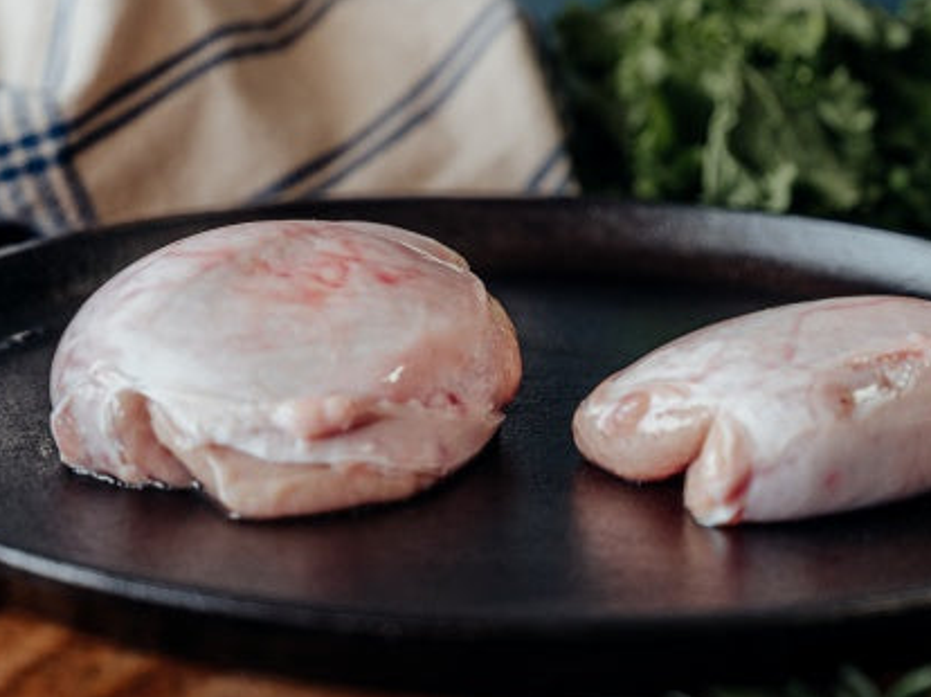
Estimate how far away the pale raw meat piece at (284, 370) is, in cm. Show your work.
Edges: (51, 368), (523, 368)
Real size ≈ 9.3 cm
Apparent size = 523 − 51 = 472 px
Focal length ≈ 3070 px
Distance = focal length × real size / apparent size = 3070 × 9.3 / 472 = 60.5 cm
